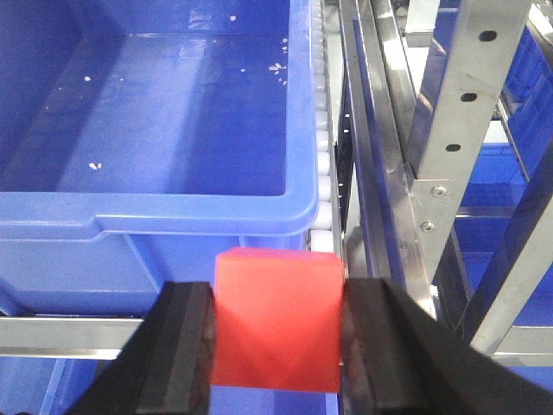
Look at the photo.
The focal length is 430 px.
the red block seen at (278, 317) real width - 32 millimeters
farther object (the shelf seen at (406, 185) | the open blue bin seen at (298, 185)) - the shelf
